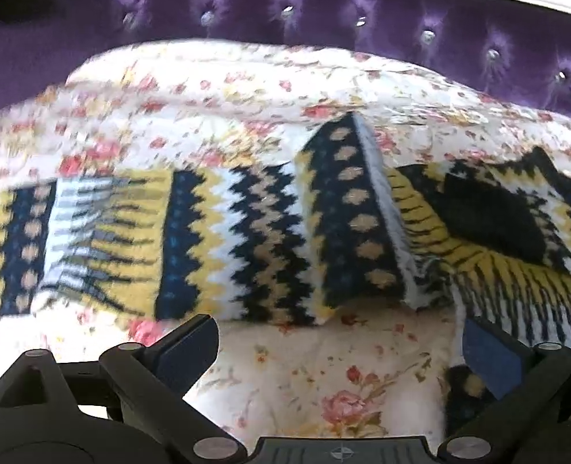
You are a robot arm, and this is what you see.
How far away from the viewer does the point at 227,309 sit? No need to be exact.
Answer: 20 cm
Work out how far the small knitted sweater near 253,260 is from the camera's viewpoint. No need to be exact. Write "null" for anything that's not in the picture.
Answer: 23 cm
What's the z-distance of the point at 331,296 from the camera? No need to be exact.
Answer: 18 cm
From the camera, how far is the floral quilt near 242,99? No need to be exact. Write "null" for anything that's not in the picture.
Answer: 38 cm
